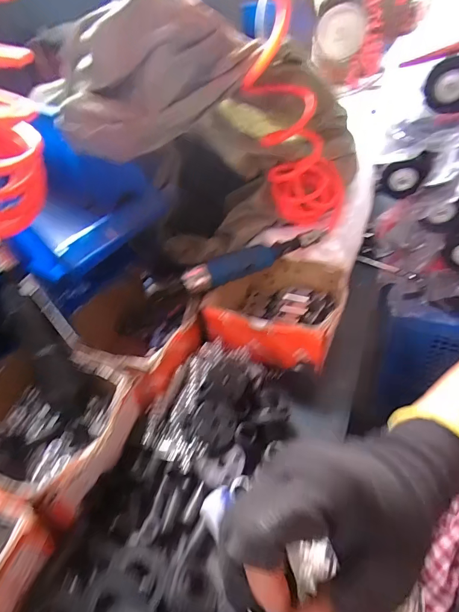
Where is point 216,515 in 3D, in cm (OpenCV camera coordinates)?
(-1.1, 17.3, 29.7)

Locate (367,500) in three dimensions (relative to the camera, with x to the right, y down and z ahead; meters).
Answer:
(0.060, 0.085, 0.157)

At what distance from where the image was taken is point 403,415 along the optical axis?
247 mm

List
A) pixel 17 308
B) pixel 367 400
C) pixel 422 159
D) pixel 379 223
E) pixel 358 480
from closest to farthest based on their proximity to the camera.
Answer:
pixel 358 480, pixel 17 308, pixel 422 159, pixel 379 223, pixel 367 400

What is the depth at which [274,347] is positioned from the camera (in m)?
0.42

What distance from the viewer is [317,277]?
20.69 inches

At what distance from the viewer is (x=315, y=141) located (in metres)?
0.53

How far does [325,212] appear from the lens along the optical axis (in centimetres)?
56.0

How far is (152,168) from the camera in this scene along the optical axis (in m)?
0.57

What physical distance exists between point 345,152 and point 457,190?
0.17 m

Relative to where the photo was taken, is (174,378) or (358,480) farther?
(174,378)

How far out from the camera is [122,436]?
0.36m

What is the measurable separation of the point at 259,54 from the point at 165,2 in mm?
126

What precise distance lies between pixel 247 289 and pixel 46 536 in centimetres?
36.4

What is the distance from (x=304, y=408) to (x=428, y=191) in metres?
0.37

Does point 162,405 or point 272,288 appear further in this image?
point 272,288

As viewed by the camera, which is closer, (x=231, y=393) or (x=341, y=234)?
(x=231, y=393)

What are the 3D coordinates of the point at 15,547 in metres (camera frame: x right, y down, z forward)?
(-0.149, 0.169, 0.252)

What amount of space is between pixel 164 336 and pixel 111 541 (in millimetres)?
251

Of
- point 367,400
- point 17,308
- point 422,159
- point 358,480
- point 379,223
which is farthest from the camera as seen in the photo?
point 367,400

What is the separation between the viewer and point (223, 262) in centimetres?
47.4

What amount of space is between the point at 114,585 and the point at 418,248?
0.62 m

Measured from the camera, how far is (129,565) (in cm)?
27.6
